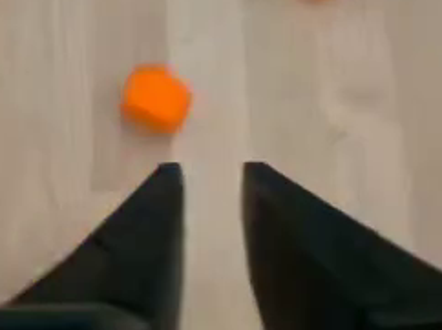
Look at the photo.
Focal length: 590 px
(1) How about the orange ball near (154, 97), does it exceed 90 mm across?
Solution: no
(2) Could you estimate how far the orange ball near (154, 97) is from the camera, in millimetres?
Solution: about 321 mm
